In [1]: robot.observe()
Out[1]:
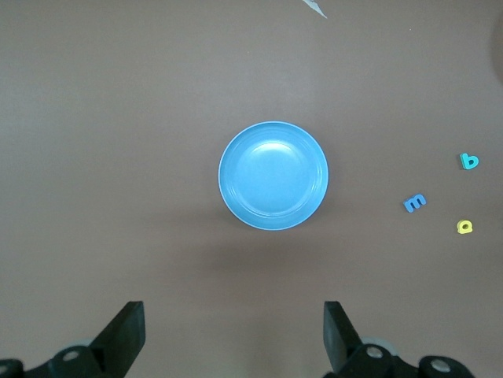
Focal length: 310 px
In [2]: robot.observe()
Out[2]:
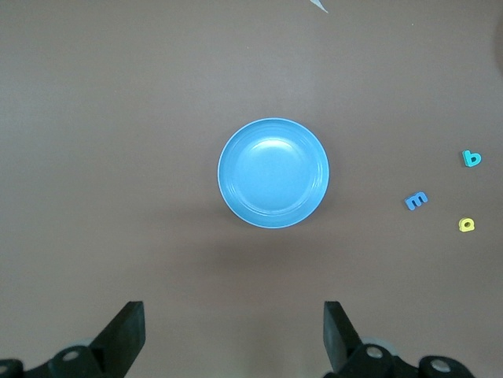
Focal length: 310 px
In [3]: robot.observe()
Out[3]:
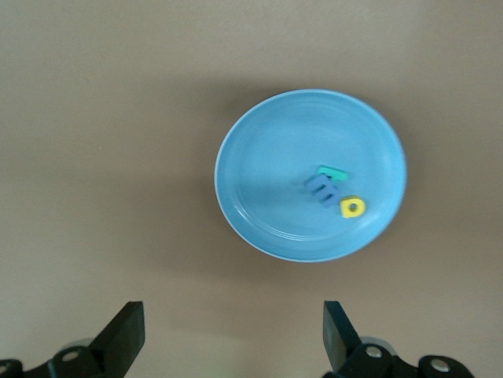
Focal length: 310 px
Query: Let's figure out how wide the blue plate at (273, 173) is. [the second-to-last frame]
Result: Roughly 19.7 centimeters
